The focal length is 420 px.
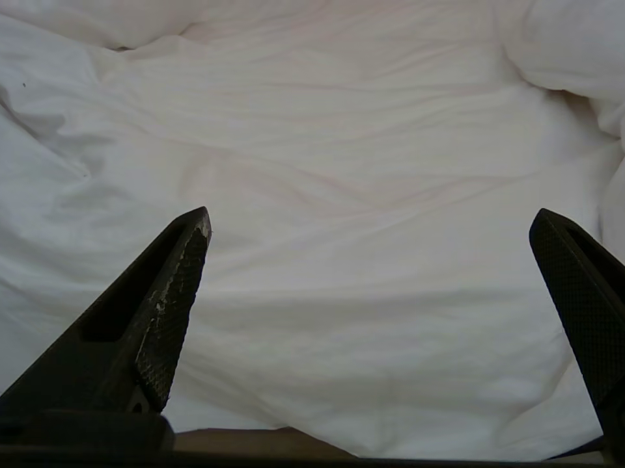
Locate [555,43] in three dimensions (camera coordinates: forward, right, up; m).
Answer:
(0.573, 0.337, 0.266)

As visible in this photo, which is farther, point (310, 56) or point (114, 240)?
point (310, 56)

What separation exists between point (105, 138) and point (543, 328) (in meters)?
0.44

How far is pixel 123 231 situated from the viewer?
0.40m

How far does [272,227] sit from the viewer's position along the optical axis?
0.42m

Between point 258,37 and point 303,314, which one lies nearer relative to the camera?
point 303,314

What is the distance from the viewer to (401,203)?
1.458 feet

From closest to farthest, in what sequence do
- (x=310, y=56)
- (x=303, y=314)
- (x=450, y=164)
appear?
(x=303, y=314), (x=450, y=164), (x=310, y=56)

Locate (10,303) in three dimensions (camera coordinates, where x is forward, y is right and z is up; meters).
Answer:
(0.486, -0.335, -0.078)

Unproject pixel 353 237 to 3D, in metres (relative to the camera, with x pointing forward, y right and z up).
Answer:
(0.405, 0.040, -0.004)

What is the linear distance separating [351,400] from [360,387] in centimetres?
1.6

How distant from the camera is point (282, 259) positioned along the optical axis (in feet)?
1.29

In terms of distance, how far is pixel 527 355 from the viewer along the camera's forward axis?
1.120 feet

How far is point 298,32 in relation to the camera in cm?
86.3

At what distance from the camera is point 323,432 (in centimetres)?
37.4

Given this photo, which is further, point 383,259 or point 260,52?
point 260,52

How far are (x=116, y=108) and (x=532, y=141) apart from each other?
498 millimetres

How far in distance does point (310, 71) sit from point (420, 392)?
529mm

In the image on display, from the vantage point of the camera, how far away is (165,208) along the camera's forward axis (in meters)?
0.40

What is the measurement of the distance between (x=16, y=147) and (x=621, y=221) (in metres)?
0.58

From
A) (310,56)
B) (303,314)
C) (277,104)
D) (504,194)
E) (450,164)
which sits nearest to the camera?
(303,314)

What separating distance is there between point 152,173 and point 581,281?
39.6 cm

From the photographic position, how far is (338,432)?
374 mm
